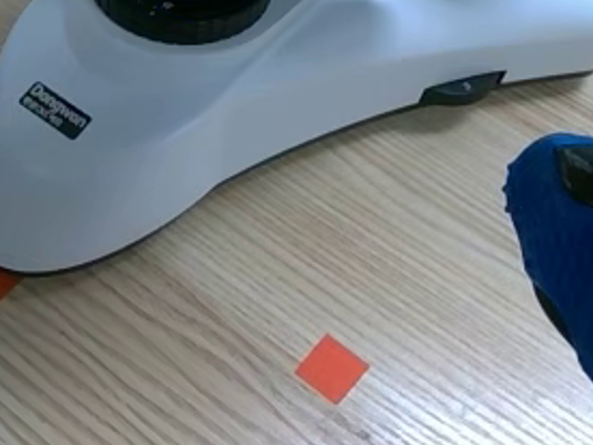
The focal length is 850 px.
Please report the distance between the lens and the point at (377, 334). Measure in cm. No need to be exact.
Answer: The point at (377, 334) sits about 31 centimetres away.
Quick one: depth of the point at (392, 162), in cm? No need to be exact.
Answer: The point at (392, 162) sits about 36 centimetres away.
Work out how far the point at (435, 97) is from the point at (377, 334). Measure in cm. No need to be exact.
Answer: 11 centimetres or so.
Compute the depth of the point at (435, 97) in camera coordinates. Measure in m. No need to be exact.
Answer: That's 0.36 metres.
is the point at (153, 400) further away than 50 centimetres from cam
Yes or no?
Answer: no
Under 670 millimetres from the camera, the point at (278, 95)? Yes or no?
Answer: yes
